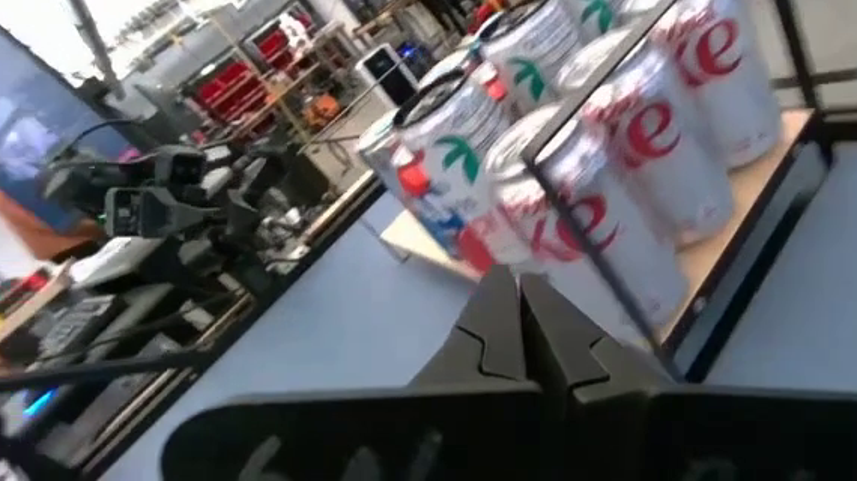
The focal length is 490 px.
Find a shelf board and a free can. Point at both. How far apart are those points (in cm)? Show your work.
Shelf board: at (702, 257), depth ≈ 28.0 cm
Free can: at (532, 42), depth ≈ 28.4 cm
Gap across the image ≈ 15.8 cm
Depth gap = 28.4 − 28.0 = 0.4 cm
Straight-line distance = √(gap across the image² + depth gap²) = √(15.8² + 0.4²) = 15.8 cm
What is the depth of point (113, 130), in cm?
90.7
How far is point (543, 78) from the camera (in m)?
0.292
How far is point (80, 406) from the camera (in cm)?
78.9
